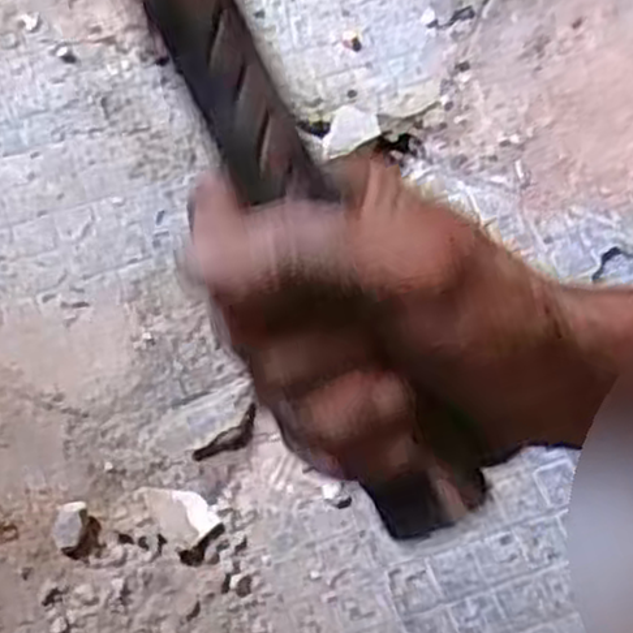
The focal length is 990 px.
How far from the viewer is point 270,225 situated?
0.284 metres

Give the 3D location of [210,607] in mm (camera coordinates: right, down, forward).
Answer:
(-55, 152, 505)

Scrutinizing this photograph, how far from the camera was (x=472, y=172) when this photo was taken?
2.213 ft

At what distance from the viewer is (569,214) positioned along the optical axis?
66.4 centimetres

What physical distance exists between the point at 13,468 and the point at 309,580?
0.569 ft

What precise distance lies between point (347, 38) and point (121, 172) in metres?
0.189

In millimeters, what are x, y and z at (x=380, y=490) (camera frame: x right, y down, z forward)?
(19, 54, 307)

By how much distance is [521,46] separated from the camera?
73.1cm

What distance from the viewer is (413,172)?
2.239ft

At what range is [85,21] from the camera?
690mm

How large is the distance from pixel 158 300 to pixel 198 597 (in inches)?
7.29

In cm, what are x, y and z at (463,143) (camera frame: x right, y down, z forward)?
(9.2, -11.1, 68.9)

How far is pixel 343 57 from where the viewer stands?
0.707 m

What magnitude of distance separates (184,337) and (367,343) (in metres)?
0.308

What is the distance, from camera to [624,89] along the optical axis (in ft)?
2.357

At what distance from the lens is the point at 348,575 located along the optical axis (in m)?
0.532
